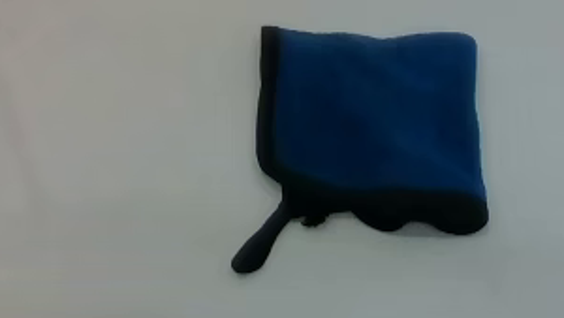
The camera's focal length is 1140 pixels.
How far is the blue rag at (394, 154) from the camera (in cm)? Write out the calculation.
Real span: about 11.2 cm
Endpoints: (256, 150), (479, 157)
Span in pixels = sqrt((479 - 256)^2 + (157 - 150)^2) = 223 px
Distance = focal length * real span / span in pixels = 1140 * 11.2 / 223 = 57.3 cm
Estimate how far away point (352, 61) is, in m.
0.592
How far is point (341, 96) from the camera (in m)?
0.581
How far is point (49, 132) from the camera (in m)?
0.575
